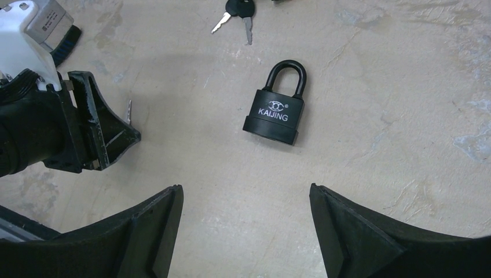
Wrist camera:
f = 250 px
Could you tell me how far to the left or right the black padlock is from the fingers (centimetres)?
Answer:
2.8 centimeters right.
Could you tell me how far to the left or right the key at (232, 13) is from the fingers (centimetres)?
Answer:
1.5 centimeters left.
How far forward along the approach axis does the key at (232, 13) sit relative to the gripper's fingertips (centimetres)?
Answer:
It's 24.4 centimeters.
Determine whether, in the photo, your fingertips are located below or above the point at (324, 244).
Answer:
In the photo, the fingertips are above the point at (324, 244).
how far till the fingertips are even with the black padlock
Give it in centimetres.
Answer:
Roughly 12.3 centimeters ahead of the tips.
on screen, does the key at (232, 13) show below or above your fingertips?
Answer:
The key at (232, 13) appears above the fingertips in the camera image.
